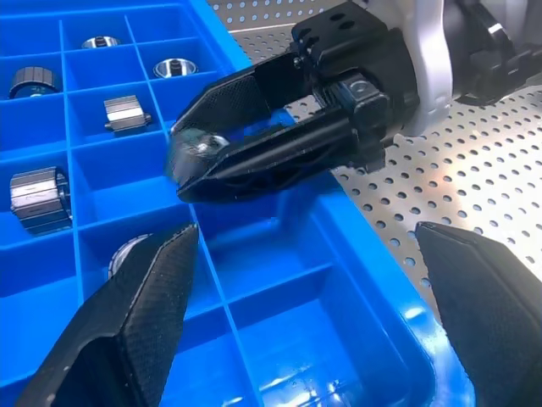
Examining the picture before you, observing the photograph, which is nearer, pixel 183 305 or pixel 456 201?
pixel 183 305

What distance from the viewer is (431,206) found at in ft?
0.851

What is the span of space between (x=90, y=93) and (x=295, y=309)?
0.177 m

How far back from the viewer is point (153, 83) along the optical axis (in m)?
0.214

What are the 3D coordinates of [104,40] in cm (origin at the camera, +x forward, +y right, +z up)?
(25.2, -12.9, 12.7)

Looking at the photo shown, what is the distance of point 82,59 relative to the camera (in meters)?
0.226

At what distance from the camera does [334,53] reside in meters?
0.130

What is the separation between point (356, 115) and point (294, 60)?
58mm

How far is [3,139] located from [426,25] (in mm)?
239

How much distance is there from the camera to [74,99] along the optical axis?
7.91 inches

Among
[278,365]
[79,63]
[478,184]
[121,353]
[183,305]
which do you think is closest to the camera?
[121,353]

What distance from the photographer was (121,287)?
6.7cm

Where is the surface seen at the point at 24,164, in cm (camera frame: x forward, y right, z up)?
(17.2, -13.0, 2.2)

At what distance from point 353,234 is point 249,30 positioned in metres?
0.388

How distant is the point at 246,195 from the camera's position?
0.447ft

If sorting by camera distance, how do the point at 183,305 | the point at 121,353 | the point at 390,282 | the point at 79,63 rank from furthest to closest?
1. the point at 79,63
2. the point at 390,282
3. the point at 183,305
4. the point at 121,353

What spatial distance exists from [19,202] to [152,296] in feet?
0.444

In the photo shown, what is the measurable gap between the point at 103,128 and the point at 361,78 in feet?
0.564

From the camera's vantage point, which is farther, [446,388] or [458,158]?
[458,158]

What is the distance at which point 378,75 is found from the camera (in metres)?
0.129

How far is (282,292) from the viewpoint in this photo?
0.149m

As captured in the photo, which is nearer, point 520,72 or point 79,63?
point 520,72

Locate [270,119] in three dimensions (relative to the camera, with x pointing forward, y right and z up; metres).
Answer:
(0.180, -0.001, 0.046)
